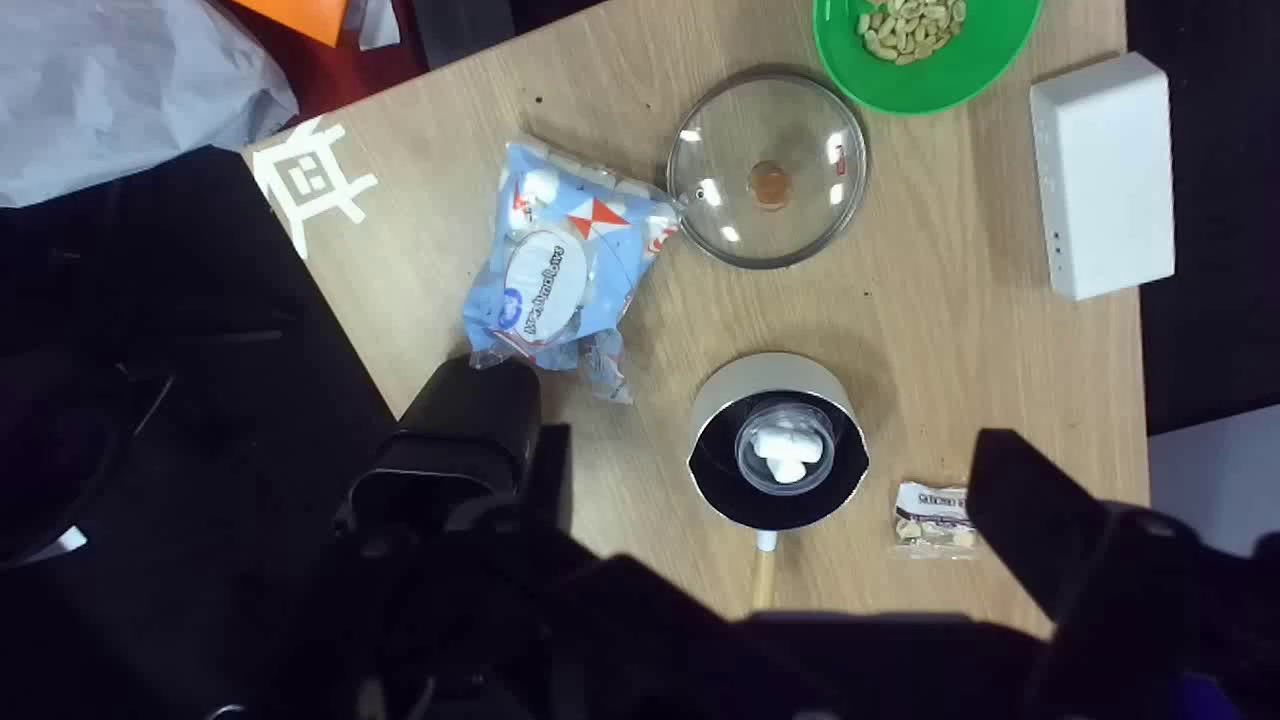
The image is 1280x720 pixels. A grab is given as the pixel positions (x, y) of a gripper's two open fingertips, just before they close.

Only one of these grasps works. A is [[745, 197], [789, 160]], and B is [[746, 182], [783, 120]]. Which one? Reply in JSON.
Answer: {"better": "A", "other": "slips"}

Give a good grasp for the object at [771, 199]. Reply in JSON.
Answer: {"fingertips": [[740, 193], [796, 166]]}

